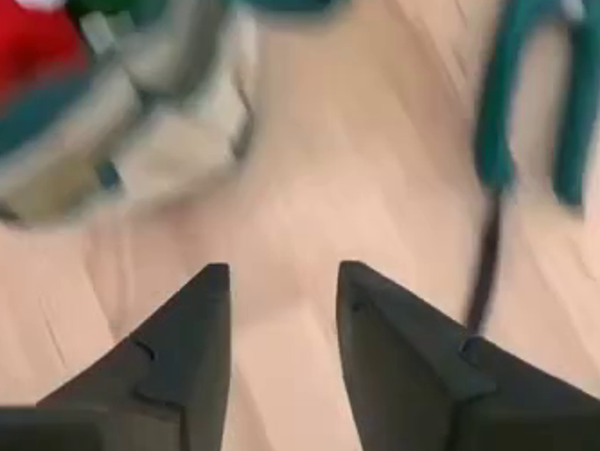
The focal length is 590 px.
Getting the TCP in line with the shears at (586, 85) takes 5 in right and 1 in up.
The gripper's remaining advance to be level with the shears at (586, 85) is 5 in.
